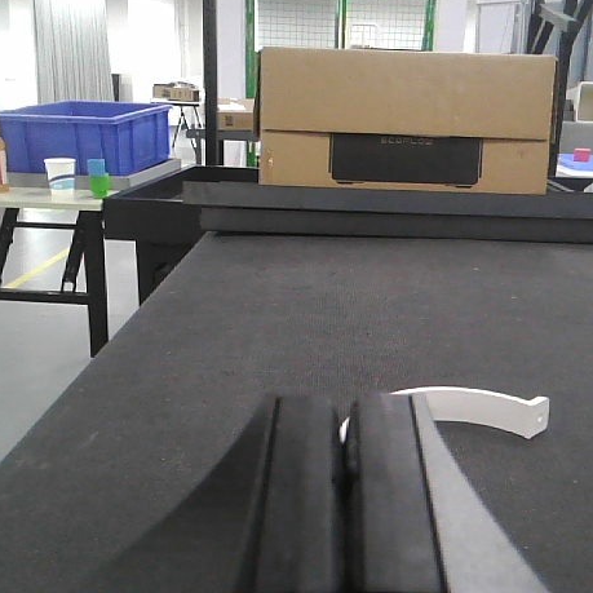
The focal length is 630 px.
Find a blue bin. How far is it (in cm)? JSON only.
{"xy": [82, 133], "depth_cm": 158.9}
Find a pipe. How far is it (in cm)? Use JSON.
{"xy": [474, 403], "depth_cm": 46.4}
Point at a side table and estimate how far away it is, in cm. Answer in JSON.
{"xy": [10, 194], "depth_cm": 151.8}
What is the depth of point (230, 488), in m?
0.085
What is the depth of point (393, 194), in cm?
100.5
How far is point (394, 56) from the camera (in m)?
1.019
